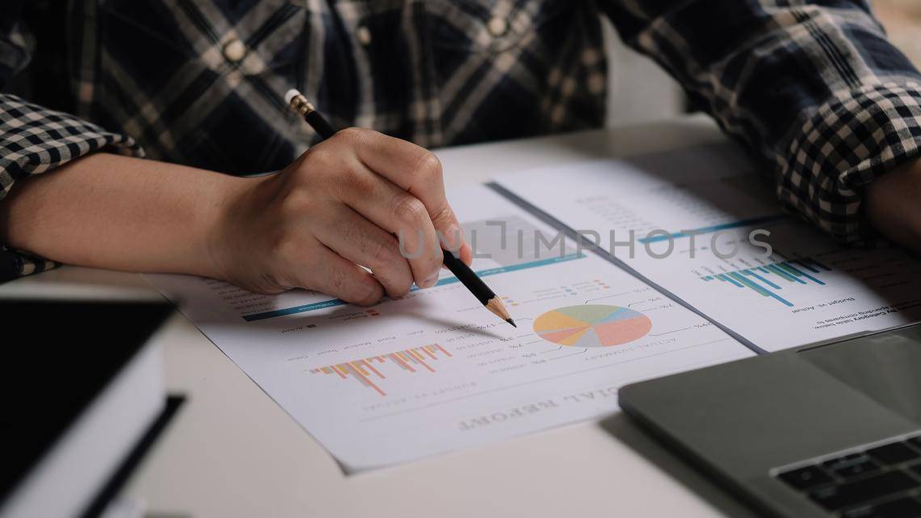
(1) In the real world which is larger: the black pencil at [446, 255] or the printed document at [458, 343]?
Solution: the printed document
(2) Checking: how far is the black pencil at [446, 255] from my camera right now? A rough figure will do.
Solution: 866 mm
